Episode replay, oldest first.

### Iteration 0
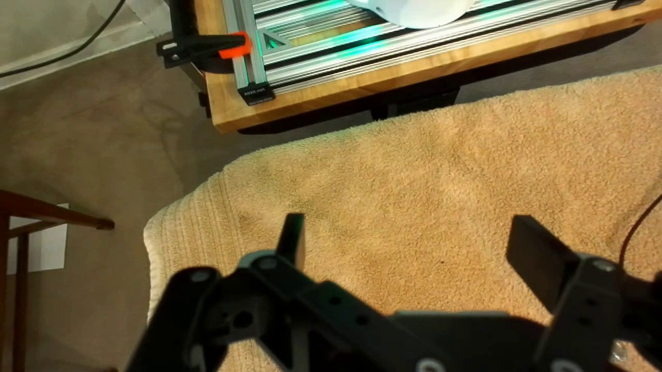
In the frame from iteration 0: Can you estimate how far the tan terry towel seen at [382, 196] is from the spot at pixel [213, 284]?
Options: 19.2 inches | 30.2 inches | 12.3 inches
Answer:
12.3 inches
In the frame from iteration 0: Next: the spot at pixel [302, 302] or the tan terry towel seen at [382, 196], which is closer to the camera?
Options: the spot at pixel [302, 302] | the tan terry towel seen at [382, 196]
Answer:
the spot at pixel [302, 302]

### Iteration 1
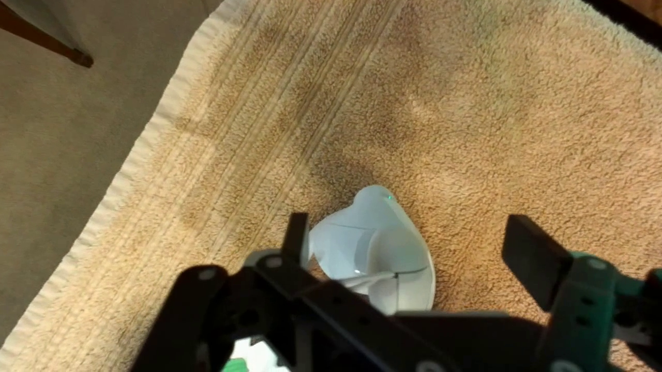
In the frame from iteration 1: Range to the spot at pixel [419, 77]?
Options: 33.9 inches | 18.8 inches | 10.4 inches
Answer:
10.4 inches
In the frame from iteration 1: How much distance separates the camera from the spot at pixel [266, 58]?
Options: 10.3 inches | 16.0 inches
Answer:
10.3 inches
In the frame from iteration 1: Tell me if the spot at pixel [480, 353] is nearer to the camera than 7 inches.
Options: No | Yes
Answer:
Yes
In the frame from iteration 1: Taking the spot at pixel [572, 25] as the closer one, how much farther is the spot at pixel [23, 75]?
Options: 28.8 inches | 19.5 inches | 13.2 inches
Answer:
28.8 inches
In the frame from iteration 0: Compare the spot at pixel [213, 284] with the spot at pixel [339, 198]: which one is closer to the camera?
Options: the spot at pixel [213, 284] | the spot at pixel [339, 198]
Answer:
the spot at pixel [213, 284]
